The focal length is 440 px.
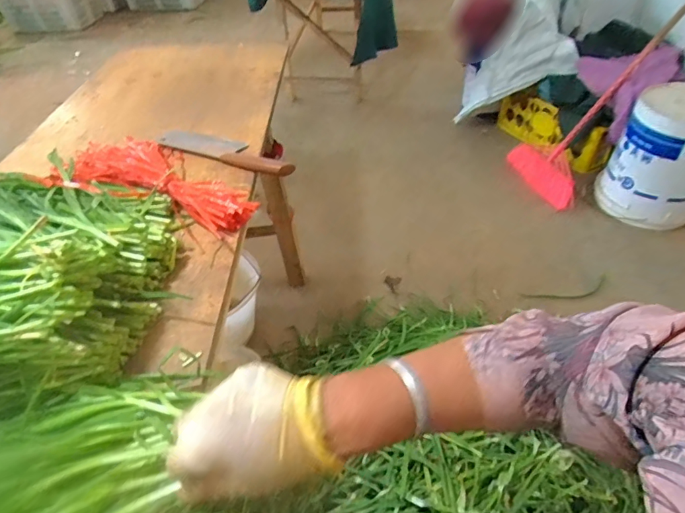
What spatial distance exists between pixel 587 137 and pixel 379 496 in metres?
1.647

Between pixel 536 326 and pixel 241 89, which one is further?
pixel 241 89

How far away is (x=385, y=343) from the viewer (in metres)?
1.064

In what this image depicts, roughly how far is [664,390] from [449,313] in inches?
38.96

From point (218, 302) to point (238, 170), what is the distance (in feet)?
0.942

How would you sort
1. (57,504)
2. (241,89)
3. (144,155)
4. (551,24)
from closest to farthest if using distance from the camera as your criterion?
(57,504)
(144,155)
(241,89)
(551,24)

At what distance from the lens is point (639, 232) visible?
5.089 ft

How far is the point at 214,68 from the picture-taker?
109.5 cm

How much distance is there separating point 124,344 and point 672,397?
0.451 metres

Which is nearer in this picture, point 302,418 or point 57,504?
point 302,418

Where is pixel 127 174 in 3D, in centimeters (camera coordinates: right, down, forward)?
(-31.9, -12.1, 66.1)

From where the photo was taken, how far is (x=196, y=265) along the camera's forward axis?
0.564 meters

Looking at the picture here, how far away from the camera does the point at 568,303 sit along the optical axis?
1.299m

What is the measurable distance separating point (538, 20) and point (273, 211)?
1.404 m

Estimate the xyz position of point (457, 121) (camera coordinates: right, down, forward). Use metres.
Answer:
(0.572, -0.670, 2.204)

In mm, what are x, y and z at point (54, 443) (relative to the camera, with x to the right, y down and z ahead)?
(-229, 149, 354)

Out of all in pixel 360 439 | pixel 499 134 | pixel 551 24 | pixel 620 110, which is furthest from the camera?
pixel 499 134

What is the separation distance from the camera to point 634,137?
4.728ft

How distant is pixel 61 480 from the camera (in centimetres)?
34.0

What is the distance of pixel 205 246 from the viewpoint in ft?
1.923

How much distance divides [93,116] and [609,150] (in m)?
1.891

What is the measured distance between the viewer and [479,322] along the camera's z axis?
1.201 meters
